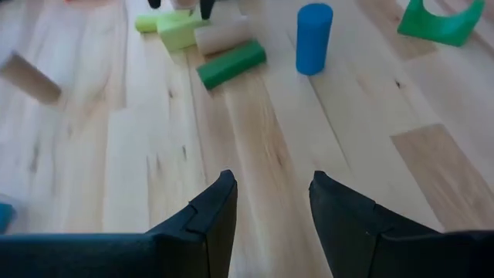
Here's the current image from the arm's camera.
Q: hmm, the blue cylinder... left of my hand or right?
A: Right, that's it.
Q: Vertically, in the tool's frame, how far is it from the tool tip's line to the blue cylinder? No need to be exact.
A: You need 7 cm up.
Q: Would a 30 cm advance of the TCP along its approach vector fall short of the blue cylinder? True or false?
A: false
